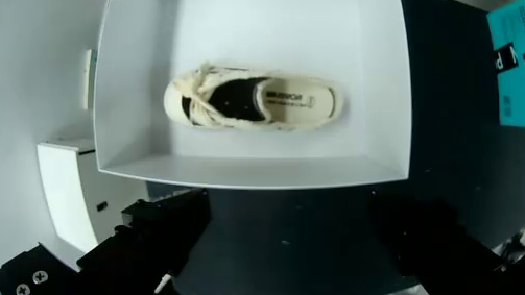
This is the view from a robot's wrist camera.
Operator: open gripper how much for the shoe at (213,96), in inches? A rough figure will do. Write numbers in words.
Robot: three inches
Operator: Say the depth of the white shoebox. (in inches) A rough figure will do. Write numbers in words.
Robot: fourteen inches
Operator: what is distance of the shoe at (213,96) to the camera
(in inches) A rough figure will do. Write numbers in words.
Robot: eleven inches
